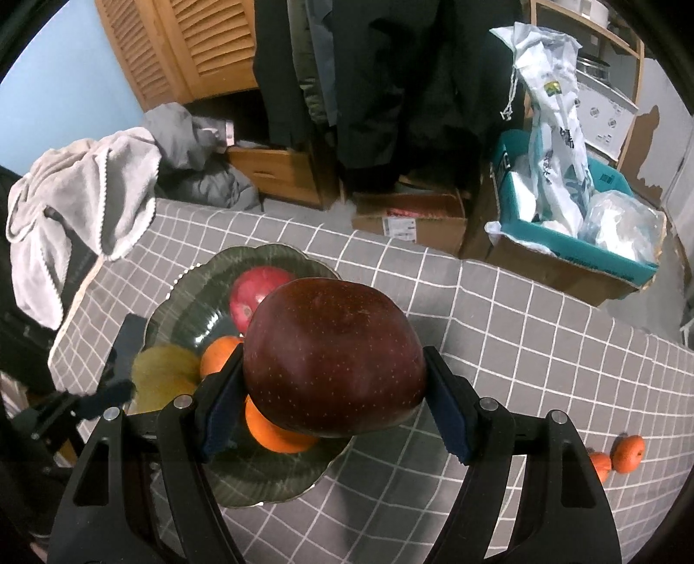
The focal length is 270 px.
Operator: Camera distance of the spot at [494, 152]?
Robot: ~38.7 centimeters
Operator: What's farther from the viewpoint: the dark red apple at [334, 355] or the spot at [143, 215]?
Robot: the spot at [143, 215]
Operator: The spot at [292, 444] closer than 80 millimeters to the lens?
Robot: no
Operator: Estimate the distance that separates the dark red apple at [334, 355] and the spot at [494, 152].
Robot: ~49.8 centimeters
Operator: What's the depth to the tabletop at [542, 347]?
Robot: ~19.4 centimeters
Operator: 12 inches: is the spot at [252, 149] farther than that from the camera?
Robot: yes
